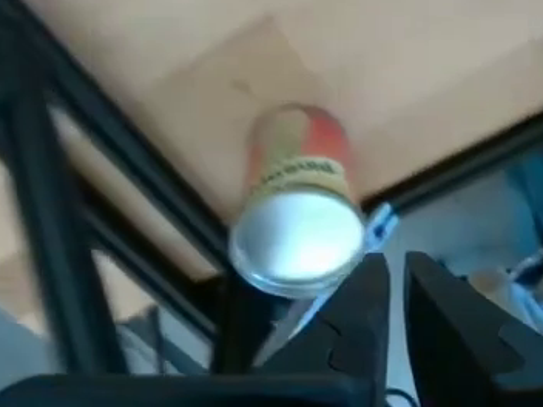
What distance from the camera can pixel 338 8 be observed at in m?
0.281

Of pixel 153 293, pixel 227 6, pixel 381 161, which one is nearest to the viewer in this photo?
pixel 227 6

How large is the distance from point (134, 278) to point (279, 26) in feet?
0.699

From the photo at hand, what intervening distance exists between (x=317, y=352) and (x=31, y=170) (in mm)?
211

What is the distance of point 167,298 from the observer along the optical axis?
39.5 cm

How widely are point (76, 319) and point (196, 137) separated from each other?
0.150 m

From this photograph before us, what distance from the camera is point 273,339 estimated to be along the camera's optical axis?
315mm

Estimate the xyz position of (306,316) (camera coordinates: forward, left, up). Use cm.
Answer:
(30.5, -2.2, -6.8)

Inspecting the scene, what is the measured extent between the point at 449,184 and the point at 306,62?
0.133 metres

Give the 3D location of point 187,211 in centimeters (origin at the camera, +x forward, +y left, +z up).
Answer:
(35.6, 5.6, -0.6)

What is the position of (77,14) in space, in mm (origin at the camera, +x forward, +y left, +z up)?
(294, 108, 107)

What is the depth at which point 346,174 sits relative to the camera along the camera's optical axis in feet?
0.871

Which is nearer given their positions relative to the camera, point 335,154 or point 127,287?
point 335,154

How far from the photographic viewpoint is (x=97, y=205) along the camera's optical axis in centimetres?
35.8

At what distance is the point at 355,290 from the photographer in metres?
0.083

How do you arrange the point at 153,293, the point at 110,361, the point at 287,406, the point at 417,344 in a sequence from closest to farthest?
the point at 287,406
the point at 417,344
the point at 110,361
the point at 153,293

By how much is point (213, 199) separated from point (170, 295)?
8.5 centimetres

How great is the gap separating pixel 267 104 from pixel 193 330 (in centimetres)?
17.4

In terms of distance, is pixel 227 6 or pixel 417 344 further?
pixel 227 6

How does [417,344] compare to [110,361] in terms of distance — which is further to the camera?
[110,361]

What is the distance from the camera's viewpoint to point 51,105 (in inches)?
10.15

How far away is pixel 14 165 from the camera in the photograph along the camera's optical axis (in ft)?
0.794

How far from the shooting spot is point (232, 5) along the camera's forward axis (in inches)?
11.20
